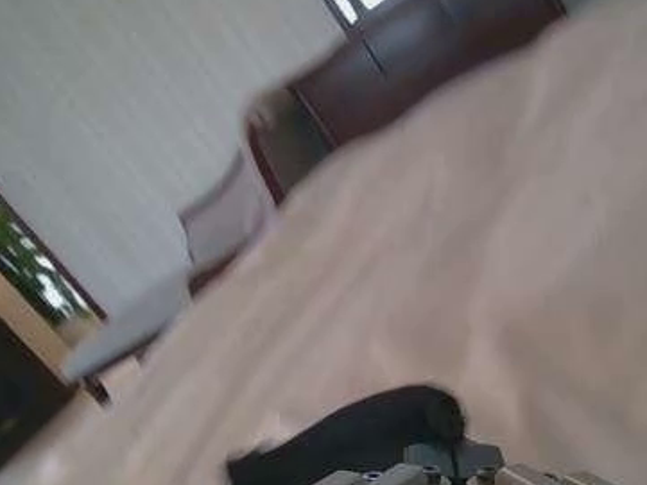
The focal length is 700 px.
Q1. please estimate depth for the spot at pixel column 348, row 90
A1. 298.0 centimeters

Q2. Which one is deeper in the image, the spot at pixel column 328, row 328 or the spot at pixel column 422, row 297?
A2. the spot at pixel column 328, row 328

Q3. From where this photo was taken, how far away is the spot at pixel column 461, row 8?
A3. 270.9 centimeters

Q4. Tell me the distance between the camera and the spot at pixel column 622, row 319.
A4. 33.0 centimeters

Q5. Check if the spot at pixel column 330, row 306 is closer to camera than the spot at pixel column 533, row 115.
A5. yes

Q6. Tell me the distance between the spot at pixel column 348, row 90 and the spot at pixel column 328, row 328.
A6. 249.6 centimeters

